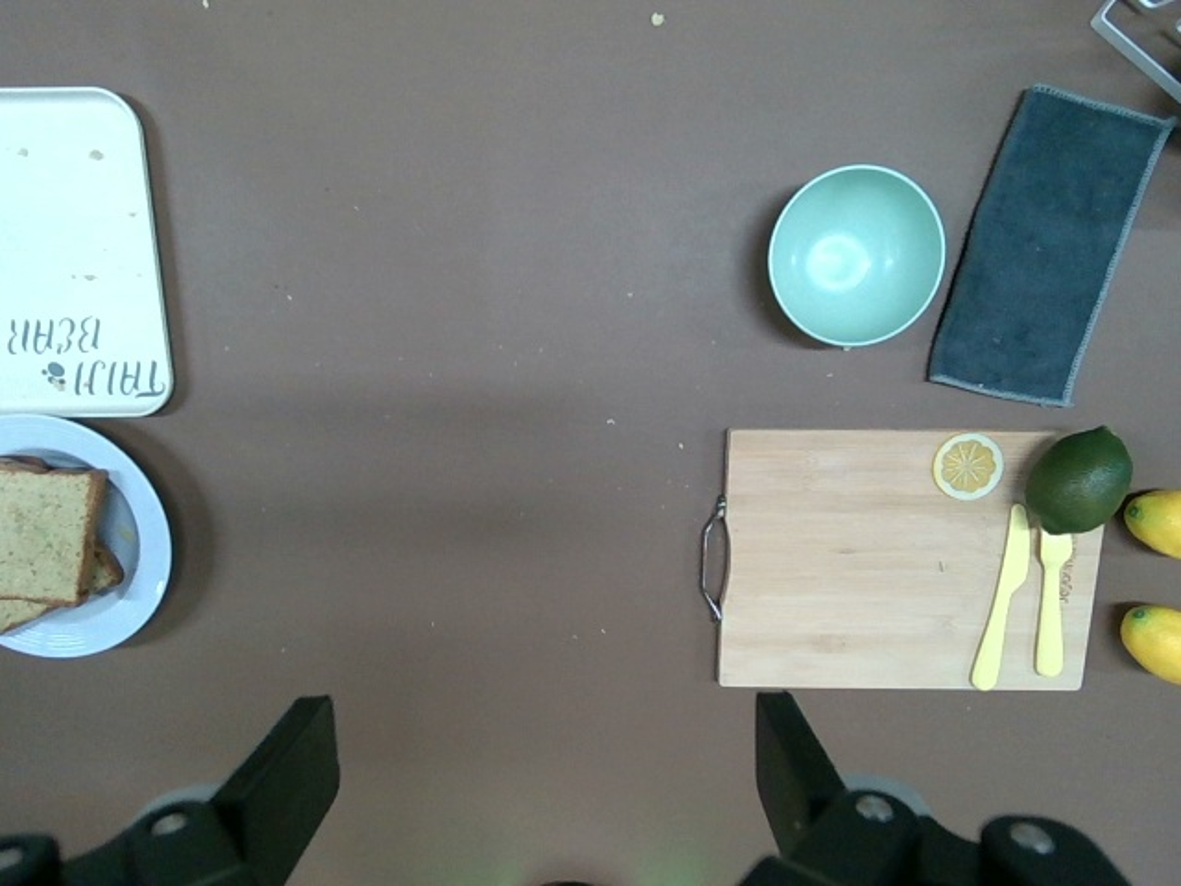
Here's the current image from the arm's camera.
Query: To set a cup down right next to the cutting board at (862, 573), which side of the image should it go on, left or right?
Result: right
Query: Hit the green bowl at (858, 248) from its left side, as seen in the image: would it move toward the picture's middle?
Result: no
